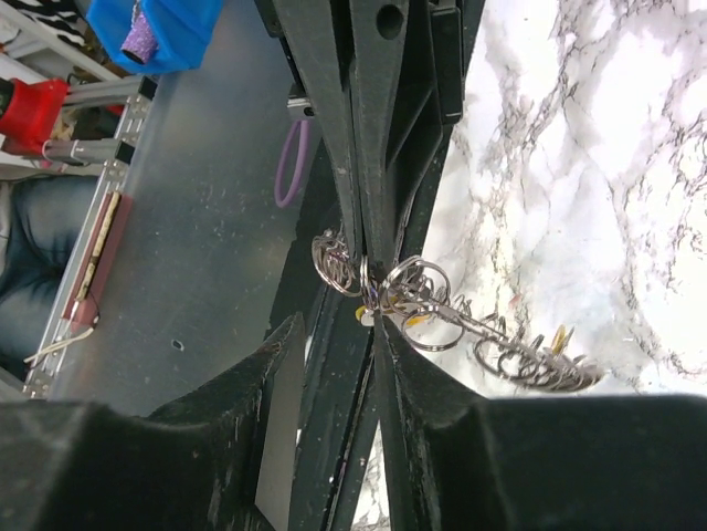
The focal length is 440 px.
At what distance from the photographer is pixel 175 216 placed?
0.605 m

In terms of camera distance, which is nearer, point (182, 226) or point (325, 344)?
point (325, 344)

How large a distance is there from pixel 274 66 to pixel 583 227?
0.445 metres

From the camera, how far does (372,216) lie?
144mm

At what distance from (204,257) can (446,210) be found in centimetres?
31.7

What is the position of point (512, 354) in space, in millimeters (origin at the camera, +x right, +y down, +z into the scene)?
(120, 67, 333)

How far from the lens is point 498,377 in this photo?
13.48 inches

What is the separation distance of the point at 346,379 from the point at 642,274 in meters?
0.260

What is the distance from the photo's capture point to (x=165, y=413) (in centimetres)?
7.3

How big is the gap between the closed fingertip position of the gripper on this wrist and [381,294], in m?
0.019

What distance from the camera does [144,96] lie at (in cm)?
71.1

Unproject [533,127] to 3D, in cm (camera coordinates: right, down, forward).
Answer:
(15.6, -12.4, 38.1)

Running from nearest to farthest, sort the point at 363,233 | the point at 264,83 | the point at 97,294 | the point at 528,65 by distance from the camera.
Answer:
the point at 363,233 → the point at 528,65 → the point at 264,83 → the point at 97,294

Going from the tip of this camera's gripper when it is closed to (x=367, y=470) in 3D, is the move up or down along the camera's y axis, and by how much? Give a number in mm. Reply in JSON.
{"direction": "down", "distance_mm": 158}

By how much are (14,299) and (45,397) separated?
336 millimetres

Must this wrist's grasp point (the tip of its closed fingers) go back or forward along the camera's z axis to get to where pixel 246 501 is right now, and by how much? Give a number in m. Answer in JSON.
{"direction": "back", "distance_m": 0.077}

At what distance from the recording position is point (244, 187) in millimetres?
548

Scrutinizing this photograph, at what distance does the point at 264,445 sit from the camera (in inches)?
3.32

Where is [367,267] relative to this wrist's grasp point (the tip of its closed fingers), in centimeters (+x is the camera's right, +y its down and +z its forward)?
(1.0, -2.0, 0.2)

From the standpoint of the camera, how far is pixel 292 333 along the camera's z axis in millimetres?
127

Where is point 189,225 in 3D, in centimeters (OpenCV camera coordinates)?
(-22.6, -5.8, 58.5)

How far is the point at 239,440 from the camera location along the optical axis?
67 mm

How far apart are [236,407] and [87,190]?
0.909 meters

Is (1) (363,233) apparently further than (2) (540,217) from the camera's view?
No

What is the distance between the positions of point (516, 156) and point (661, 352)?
0.191 m

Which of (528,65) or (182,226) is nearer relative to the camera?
(528,65)

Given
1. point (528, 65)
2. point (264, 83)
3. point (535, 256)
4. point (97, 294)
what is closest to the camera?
point (535, 256)
